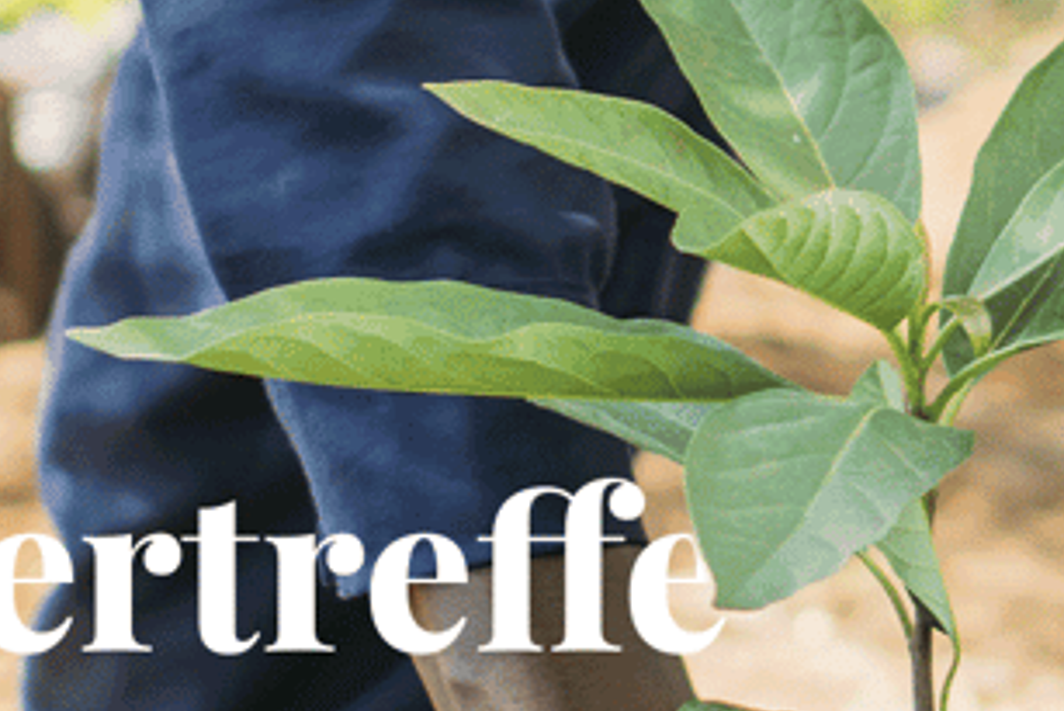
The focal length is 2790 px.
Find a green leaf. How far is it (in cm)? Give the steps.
Pixel: (445, 341)
Opposite edges: (71, 334), (785, 383)
Span in pixels = sqrt((785 - 71)^2 + (383 - 334)^2) = 716 px
Real span: about 16.5 cm
Depth = focal length * real span / span in pixels = 2790 * 16.5 / 716 = 64.3 cm
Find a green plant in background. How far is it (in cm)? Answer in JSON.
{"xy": [882, 254], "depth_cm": 65.0}
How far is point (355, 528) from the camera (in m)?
0.77
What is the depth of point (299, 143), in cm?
78.3
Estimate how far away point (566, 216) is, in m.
0.78
